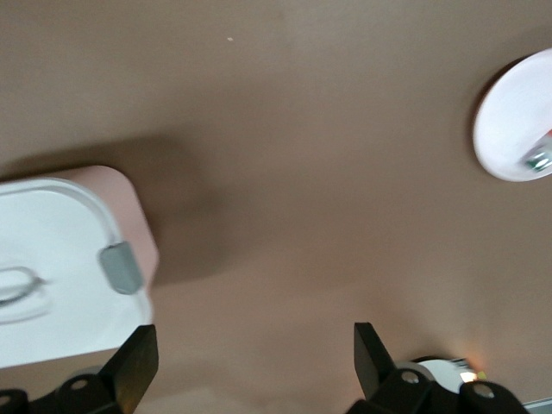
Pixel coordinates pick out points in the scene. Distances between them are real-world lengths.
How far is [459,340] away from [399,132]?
464mm

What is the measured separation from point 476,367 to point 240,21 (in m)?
0.806

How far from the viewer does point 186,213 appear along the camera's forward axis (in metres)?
0.530

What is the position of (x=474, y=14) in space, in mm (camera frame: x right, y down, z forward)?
(257, -254, 432)

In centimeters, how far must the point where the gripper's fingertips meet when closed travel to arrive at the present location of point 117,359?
6.6

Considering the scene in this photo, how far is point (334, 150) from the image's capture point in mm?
499

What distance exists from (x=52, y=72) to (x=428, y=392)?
0.536m

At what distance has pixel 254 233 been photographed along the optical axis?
0.550m

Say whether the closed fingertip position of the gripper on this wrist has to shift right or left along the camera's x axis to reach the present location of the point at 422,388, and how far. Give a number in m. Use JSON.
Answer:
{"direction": "right", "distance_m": 0.054}

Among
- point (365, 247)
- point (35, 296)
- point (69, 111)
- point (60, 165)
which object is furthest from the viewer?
point (365, 247)

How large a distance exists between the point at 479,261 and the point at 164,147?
1.870 feet

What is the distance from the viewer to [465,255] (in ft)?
1.928

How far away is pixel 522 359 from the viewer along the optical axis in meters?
0.707

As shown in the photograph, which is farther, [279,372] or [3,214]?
[279,372]

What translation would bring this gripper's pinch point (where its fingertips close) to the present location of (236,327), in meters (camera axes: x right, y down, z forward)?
(-0.068, 0.167, 0.469)

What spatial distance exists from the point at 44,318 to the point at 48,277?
0.217ft

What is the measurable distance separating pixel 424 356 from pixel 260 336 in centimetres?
34.7

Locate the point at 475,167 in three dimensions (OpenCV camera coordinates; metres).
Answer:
(0.310, -0.064, 0.520)

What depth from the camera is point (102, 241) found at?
0.367 metres

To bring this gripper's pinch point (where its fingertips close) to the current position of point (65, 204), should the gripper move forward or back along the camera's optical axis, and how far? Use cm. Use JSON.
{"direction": "forward", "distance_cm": 18.2}

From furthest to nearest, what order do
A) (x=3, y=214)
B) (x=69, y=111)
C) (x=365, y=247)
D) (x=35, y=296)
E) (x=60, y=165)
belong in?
(x=365, y=247), (x=60, y=165), (x=69, y=111), (x=35, y=296), (x=3, y=214)

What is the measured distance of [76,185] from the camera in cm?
34.8

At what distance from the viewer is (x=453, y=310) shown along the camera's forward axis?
0.641m

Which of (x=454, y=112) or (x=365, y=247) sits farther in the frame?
(x=365, y=247)

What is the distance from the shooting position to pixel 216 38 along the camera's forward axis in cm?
43.0

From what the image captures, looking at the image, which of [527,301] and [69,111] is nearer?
[69,111]

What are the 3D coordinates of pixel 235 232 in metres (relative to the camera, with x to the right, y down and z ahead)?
(-0.069, 0.040, 0.548)
